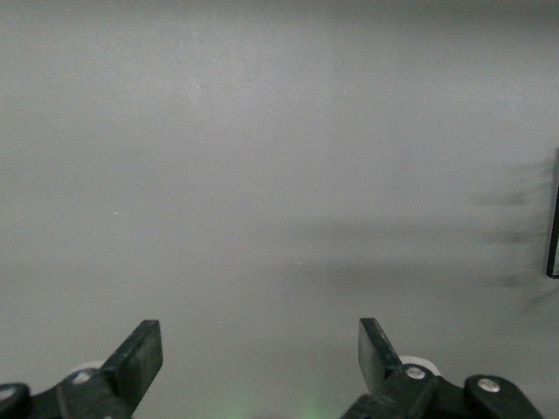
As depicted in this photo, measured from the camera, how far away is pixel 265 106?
0.531 meters

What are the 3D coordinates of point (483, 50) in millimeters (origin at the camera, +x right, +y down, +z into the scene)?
(305, -248, 509)

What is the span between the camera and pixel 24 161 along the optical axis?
1.822 feet

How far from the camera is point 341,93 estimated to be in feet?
1.723

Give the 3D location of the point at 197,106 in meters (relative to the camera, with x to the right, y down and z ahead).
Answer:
(-0.133, -0.168, 0.532)

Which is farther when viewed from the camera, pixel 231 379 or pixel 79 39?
pixel 231 379

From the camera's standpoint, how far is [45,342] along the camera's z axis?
630mm

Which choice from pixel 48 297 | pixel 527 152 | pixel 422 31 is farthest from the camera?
pixel 48 297

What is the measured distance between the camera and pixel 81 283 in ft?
1.977

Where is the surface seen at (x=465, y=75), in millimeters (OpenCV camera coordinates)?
(282, -212, 517)

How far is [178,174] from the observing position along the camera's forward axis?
0.557m

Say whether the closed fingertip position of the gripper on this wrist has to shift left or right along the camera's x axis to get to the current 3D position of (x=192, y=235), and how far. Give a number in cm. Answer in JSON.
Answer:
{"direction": "left", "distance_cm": 14.3}

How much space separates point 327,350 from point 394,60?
0.507 metres

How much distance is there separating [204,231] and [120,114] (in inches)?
9.07

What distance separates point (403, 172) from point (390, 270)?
17.0cm

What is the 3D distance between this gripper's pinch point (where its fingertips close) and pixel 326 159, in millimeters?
420

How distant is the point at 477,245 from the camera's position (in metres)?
0.577

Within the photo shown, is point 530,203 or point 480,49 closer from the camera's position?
point 480,49

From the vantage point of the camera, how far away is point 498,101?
525mm

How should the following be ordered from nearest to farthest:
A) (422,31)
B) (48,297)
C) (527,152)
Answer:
(422,31) < (527,152) < (48,297)

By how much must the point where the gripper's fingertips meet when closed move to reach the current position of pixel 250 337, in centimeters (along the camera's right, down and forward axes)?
(-4.8, 16.6, 45.7)

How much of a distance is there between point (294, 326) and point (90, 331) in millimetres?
380

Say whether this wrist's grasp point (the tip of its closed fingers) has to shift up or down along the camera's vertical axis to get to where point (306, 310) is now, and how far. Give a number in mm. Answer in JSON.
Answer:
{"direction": "down", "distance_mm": 112}

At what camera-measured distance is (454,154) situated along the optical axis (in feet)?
1.784

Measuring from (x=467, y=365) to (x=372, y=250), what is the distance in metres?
0.295

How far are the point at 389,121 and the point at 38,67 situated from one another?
0.556m

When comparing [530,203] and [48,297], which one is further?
[48,297]
